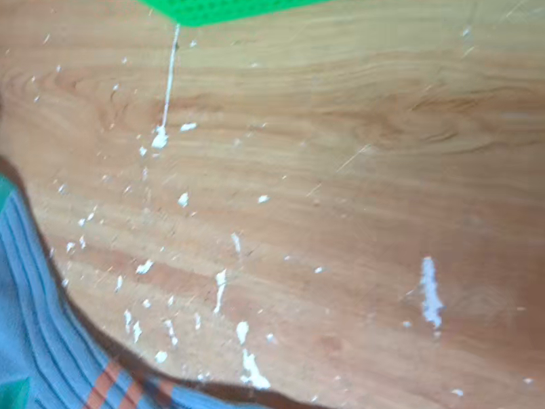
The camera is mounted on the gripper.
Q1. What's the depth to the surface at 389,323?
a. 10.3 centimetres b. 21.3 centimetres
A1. b

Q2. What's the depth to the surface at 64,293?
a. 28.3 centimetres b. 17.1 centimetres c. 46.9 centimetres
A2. a

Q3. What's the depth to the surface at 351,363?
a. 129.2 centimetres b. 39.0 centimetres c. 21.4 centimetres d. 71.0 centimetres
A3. c

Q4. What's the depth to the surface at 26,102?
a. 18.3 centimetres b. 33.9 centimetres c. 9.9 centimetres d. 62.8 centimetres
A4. b

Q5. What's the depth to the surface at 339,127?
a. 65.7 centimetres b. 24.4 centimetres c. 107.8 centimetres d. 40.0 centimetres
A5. b

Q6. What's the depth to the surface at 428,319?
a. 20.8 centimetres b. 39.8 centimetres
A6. a

